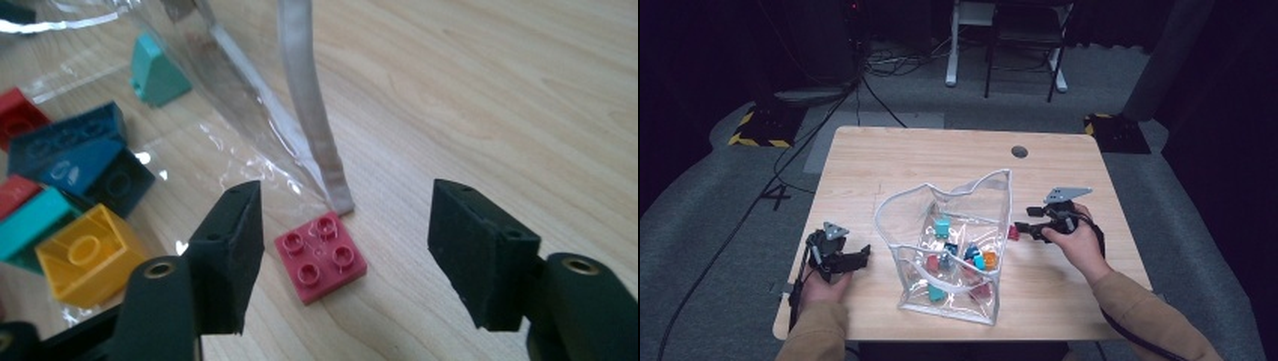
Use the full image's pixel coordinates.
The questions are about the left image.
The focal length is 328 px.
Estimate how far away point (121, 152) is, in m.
0.16
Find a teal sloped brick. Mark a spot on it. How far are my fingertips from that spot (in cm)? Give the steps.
Where the fingertips would meet: pixel (344, 199), depth ≈ 11.2 cm
Teal sloped brick: pixel (154, 71), depth ≈ 20.4 cm
Forward = object depth - fingertip depth = 20.4 - 11.2 = 9.2 cm
Right of the fingertips ≈ -11.2 cm
Down from the fingertips ≈ -7.5 cm
Straight-line distance = √(forward² + right² + down²) = √(9.2² + (-11.2)² + (-7.5)²) = 16.3 cm
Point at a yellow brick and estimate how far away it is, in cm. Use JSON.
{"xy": [82, 255], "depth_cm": 14.4}
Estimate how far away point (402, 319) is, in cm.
13.5
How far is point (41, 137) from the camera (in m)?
0.20
